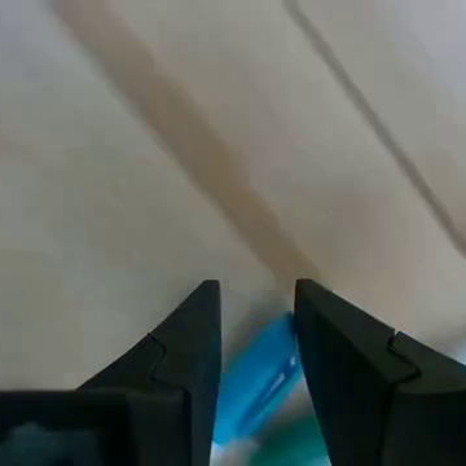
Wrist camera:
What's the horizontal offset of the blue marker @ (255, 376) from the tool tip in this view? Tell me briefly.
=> It comes to 0.1 inches to the left.
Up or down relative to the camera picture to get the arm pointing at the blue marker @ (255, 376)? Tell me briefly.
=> Down.
